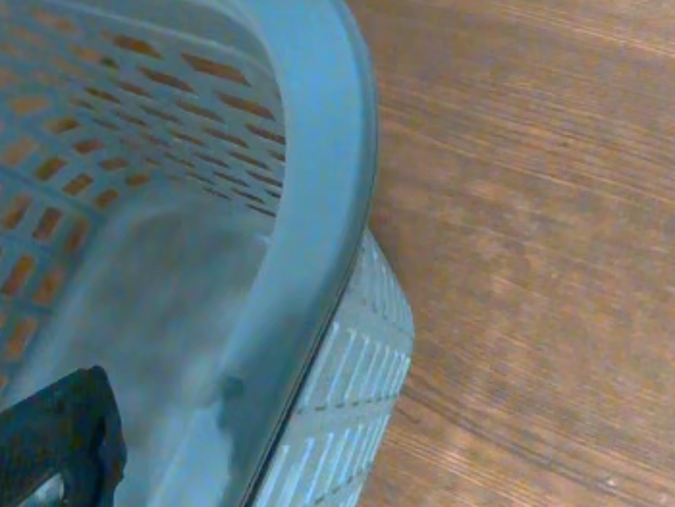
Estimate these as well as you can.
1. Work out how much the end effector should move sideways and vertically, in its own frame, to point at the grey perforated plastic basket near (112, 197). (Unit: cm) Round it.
left by 21 and down by 12
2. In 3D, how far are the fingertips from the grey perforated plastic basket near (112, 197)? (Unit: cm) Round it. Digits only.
37
